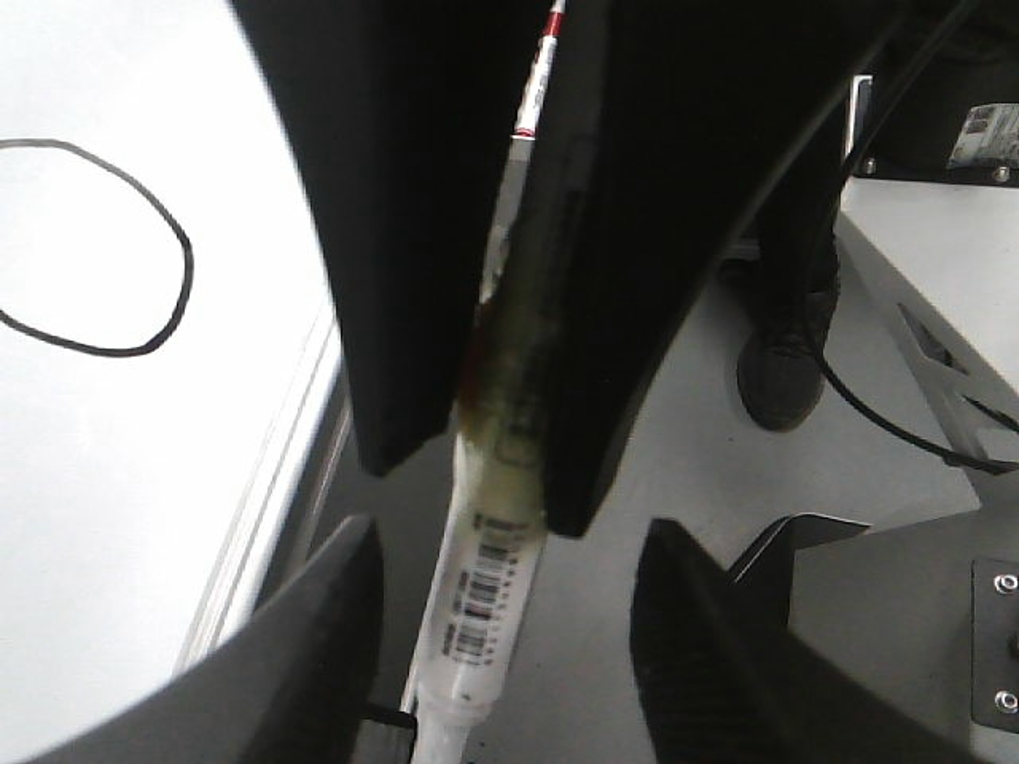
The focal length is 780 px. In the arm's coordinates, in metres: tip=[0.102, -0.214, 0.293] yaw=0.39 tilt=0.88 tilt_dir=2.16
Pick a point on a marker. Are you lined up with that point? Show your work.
Marker: pixel (480, 599)
Where the gripper would land if lowered vertically: (507, 573)
Error right in the picture ≈ -0.001 m
Error up in the picture ≈ -0.005 m
Picture right, in the arm's axes = (cos(yaw), sin(yaw)) = (cos(0.39), sin(0.39)) = (0.925, 0.380)
Picture up, in the arm's axes = (-sin(yaw), cos(yaw)) = (-0.380, 0.925)
Move = error right · picture right + error up · picture up = -0.001 · (0.925, 0.380) + (-0.005) · (-0.380, 0.925) = (0.001, -0.005) m
Goal = tip + move = (0.102, -0.214) + (0.001, -0.005) = (0.103, -0.219) m
Length of the move = √(0.001² + (-0.005)²) = 0.005 m
Lined up (within 0.02 m)? 0.005 < 0.02, so yes
